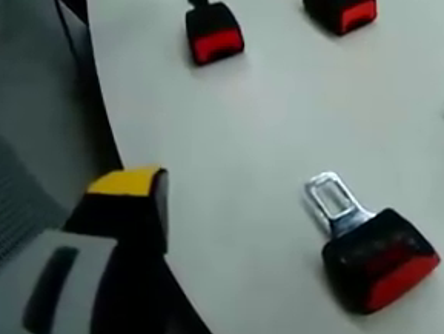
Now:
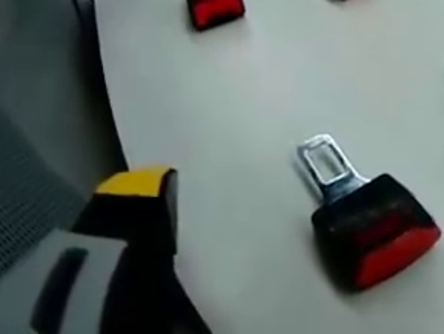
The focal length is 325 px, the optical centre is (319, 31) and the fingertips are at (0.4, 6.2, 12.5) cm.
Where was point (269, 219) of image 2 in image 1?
[278, 252]
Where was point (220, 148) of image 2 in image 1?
[228, 184]
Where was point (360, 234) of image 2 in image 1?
[369, 263]
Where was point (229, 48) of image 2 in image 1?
[230, 84]
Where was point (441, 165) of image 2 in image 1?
[437, 198]
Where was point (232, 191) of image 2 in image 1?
[243, 226]
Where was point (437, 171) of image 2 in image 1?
[433, 204]
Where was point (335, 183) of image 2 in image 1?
[342, 218]
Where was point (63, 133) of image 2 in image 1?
[60, 157]
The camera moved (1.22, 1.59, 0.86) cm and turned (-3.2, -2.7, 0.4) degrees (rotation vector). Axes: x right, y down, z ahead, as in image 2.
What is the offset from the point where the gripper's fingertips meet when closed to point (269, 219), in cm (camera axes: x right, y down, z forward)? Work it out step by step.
Same point in image 1: (278, 252)
Lens distortion: large, but it has little effect on this depth
Corrected for the turn = (278, 252) rotated by (3.2, 2.7, -0.4) degrees = (296, 226)
Parallax in x = 296 - 269 = 27 px
Pixels from centre = 296 - 319 = -23 px
Depth = (focal length · move right - pixels from centre · move ahead) / parallax = (325 · 1.22 - (-23) · 0.86) / 27 = (396.5 - (-19.78)) / 27 = 416.28 / 27 = 15.4 cm
Right of the camera ≈ -2.7 cm
Down from the camera ≈ 10.2 cm
From the fingertips = (right, down, depth) - fingertips = (-2.7, 10.2, 15.4) - (0.4, 6.2, 12.5) = (-3.1, 4.0, 2.9) cm
Is that point where the fingertips would close? no
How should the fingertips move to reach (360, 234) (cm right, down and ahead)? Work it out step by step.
Same point in image 1: (369, 263)
Lens distortion: too large to triangulate
Estimated depth ≈ 11.9 cm
Right of the camera ≈ 1.7 cm
Down from the camera ≈ 8.7 cm
From the fingertips = (right, down, depth) - fingertips = (1.7, 8.7, 11.9) - (0.4, 6.2, 12.5) = (1.3, 2.5, -0.6) cm
Is that point where the fingertips would close? no
